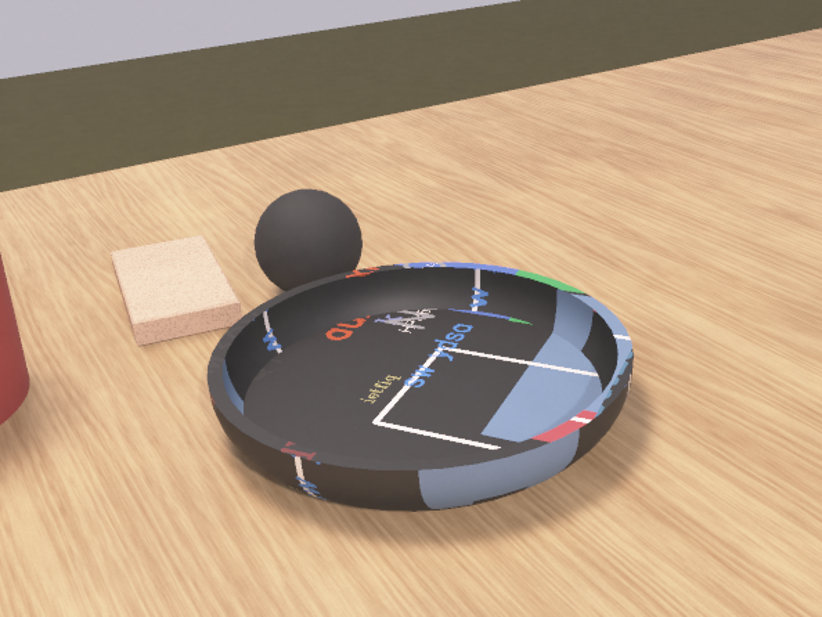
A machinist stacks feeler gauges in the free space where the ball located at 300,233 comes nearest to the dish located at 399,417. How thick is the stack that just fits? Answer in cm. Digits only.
1.1
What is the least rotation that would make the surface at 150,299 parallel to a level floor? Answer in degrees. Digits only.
0
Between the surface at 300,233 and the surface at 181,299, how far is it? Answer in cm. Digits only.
5.3
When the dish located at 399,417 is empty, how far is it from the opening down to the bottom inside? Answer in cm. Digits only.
1.5
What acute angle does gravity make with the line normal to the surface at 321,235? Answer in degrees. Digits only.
63
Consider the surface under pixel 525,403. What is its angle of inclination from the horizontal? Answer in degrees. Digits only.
0
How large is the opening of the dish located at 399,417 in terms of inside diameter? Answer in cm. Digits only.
12.5
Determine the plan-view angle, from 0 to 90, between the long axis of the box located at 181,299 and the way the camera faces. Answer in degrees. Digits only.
19
